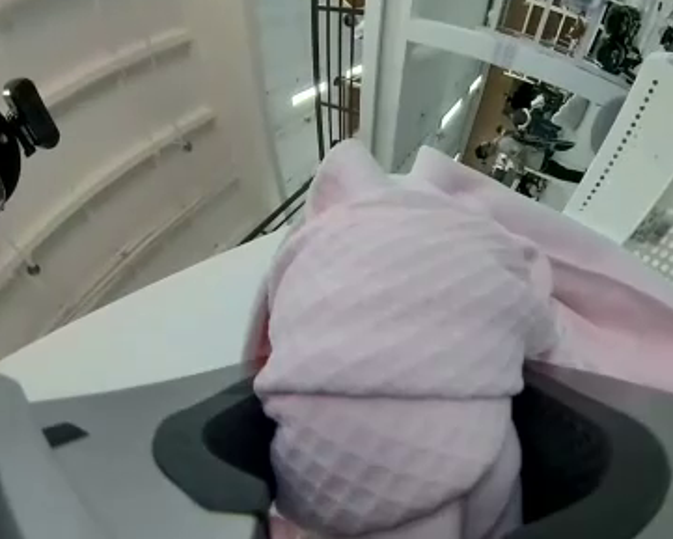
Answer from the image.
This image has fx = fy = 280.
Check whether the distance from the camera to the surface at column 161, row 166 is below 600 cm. yes
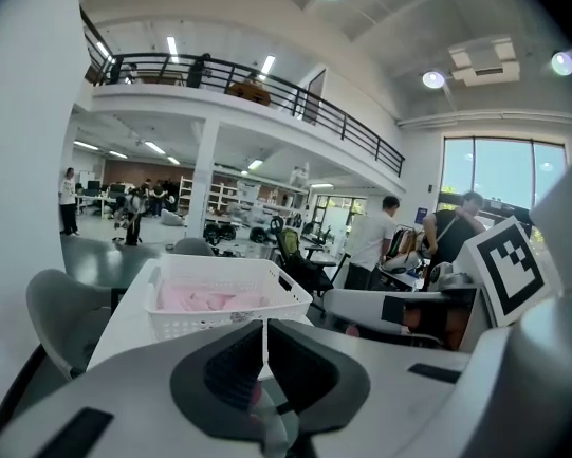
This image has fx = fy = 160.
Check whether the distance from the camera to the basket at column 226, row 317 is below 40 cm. yes
